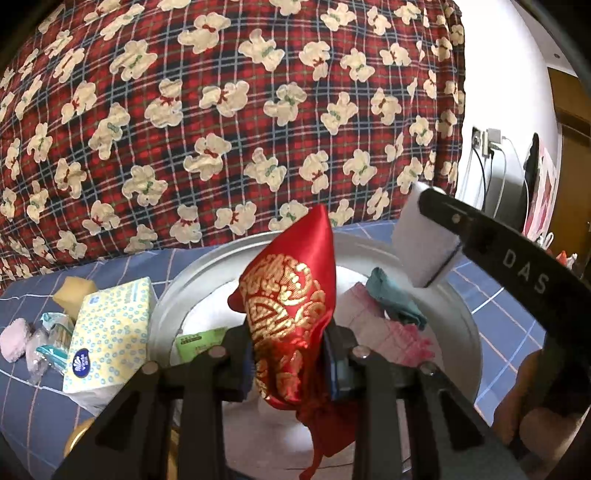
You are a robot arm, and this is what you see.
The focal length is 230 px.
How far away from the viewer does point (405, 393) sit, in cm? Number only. 6.4
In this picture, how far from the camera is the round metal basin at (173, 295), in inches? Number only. 7.3
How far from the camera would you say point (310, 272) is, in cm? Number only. 9.2
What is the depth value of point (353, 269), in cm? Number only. 29.3
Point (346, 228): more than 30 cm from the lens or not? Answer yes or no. Yes
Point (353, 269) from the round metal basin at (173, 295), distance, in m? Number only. 0.220
